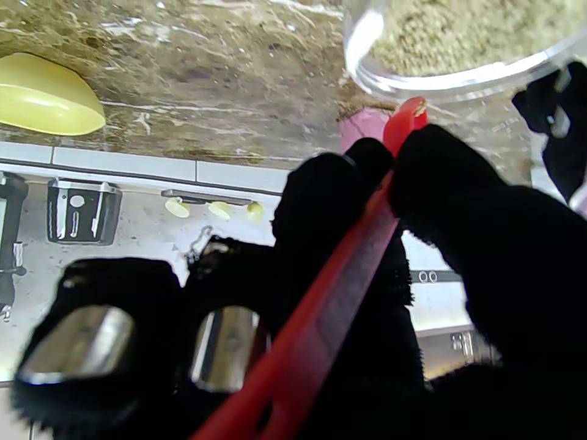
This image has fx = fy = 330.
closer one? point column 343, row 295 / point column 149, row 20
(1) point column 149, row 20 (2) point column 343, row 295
2

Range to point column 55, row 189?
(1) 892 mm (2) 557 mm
2

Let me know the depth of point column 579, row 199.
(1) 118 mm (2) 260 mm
1

